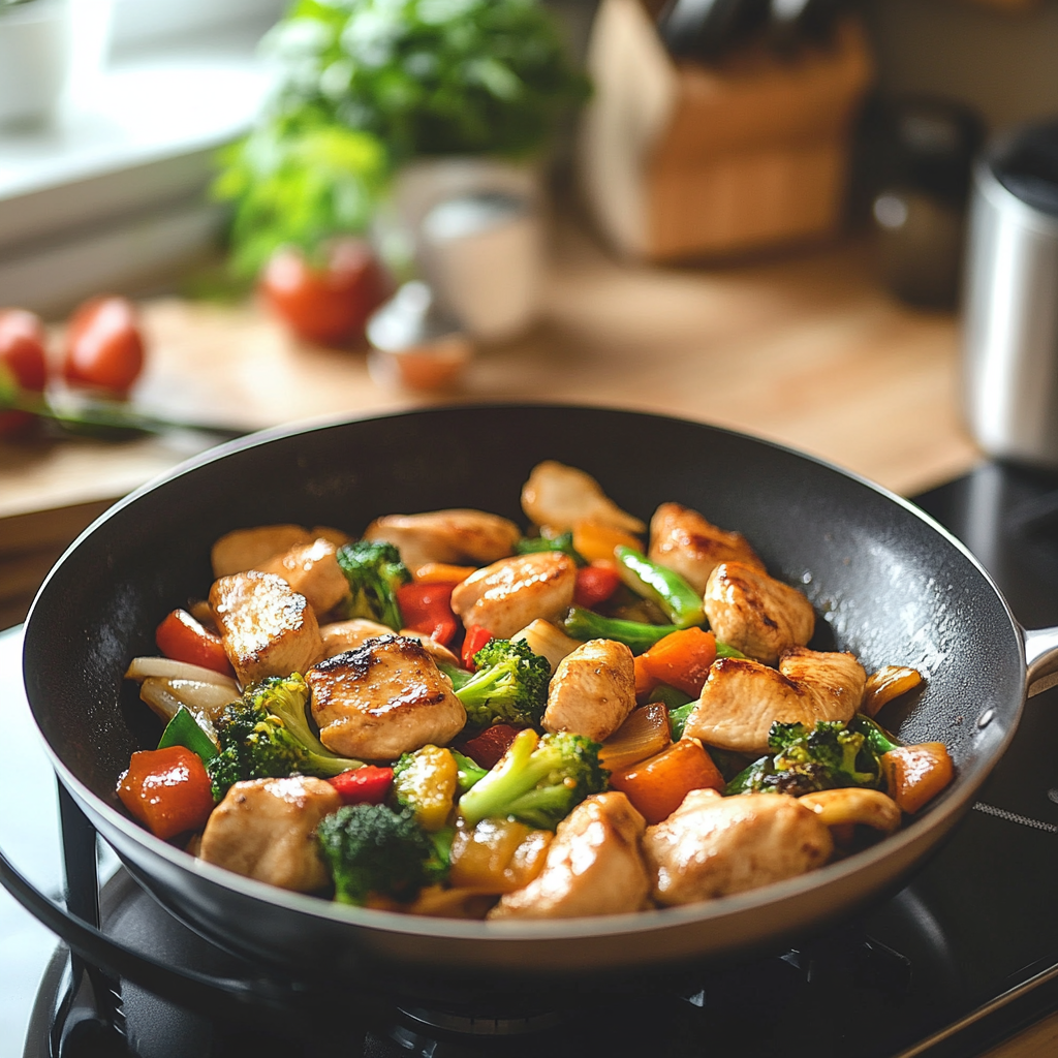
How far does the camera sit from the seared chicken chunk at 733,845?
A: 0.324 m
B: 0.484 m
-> B
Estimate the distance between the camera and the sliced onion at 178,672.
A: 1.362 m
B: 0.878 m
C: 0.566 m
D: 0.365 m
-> C
